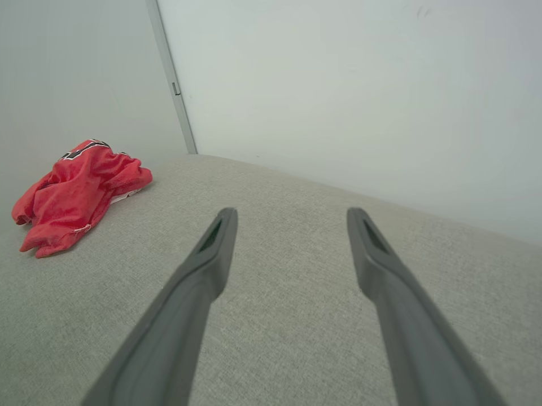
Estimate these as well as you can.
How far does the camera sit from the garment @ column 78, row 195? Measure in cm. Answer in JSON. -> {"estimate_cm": 39.1}
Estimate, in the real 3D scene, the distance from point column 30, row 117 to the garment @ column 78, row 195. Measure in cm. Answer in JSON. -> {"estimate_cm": 36.2}
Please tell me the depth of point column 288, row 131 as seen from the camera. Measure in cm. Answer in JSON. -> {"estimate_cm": 65.3}
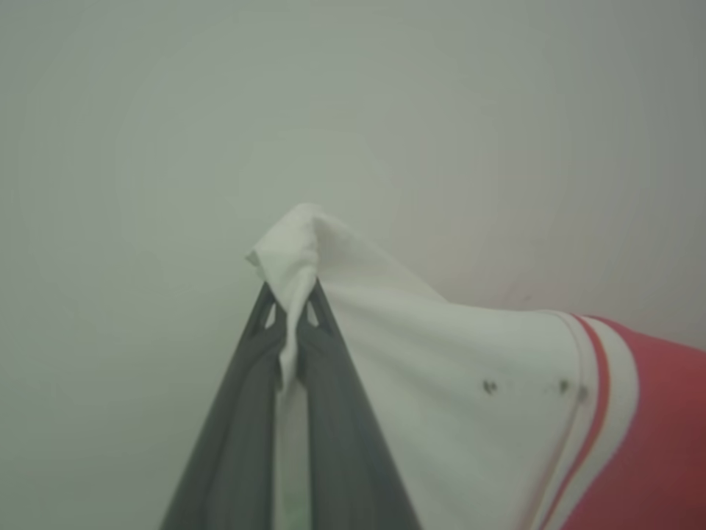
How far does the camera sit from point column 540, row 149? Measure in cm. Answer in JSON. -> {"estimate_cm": 20.4}
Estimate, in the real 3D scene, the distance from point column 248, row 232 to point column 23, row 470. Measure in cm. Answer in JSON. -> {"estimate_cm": 22.7}
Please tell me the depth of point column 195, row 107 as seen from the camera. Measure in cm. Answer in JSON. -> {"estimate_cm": 17.2}
